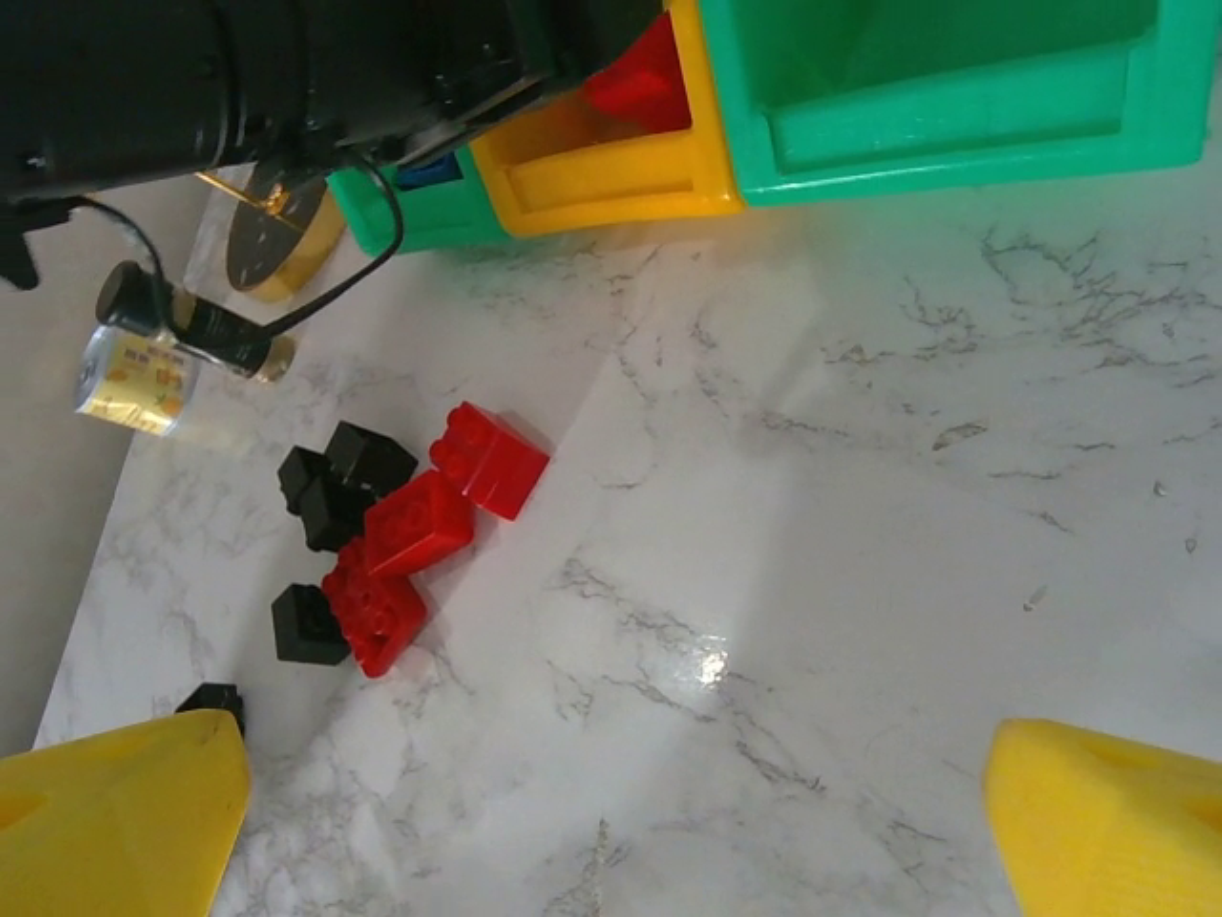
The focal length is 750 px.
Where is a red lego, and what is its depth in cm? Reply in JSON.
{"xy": [482, 453], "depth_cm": 31.1}
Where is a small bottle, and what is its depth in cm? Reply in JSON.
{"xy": [125, 300], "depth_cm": 42.4}
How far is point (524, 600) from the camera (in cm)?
30.1
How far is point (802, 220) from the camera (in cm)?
26.6
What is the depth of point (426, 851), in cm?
29.6
